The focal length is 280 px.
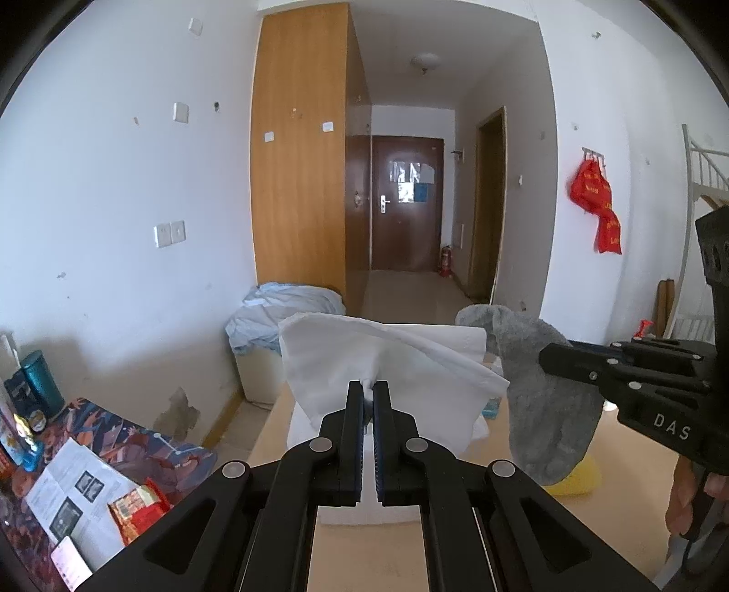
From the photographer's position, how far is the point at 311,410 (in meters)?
0.120

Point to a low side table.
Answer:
(141, 451)

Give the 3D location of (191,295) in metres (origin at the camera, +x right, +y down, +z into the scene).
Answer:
(-0.764, -0.093, 1.052)

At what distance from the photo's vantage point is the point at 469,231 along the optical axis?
118.33 inches

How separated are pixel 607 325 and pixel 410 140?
336.1cm

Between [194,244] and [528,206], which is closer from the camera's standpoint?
[194,244]

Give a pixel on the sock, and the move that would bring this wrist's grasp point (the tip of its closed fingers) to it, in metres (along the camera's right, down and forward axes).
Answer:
[541,401], offset (0.109, 0.017, 0.013)

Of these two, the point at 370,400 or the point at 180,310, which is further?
the point at 180,310

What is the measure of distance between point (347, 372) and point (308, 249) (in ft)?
5.274

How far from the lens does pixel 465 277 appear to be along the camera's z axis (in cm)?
321.1

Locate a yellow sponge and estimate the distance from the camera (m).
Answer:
[574,477], 0.256 m

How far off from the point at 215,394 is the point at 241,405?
273mm

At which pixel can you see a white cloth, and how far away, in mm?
(364, 359), 123 mm

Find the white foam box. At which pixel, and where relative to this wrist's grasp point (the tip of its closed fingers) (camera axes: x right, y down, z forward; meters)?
[460,339], offset (0.050, -0.023, 0.012)

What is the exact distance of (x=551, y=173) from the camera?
1273 mm

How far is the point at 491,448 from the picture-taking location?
37.3 centimetres

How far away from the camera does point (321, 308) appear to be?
1.488m

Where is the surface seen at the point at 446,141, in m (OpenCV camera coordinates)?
(1.148, -2.504, 3.323)

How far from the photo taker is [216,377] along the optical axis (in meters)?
1.264

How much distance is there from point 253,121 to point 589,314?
8.440 ft

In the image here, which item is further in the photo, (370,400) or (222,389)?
(222,389)

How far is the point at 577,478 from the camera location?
0.833 ft
